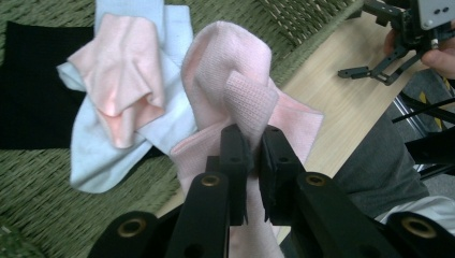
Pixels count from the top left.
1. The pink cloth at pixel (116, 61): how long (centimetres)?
10.2 centimetres, roughly.
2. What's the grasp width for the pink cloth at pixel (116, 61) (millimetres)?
Probably around 72 millimetres.
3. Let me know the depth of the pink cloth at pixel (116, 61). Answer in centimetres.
I'd say 21.1 centimetres.
